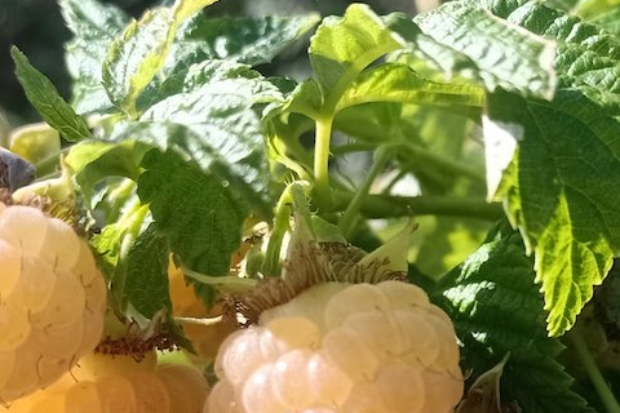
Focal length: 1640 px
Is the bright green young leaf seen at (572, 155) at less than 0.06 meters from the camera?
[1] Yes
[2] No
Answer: 2
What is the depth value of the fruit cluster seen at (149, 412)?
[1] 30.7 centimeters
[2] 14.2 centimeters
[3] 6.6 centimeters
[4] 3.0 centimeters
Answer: 2
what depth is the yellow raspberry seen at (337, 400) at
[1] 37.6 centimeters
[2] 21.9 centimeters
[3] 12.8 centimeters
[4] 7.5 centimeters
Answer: 3
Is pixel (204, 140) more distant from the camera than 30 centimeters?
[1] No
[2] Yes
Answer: 1
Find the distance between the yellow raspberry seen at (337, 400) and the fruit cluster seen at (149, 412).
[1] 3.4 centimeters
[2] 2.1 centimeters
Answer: 2
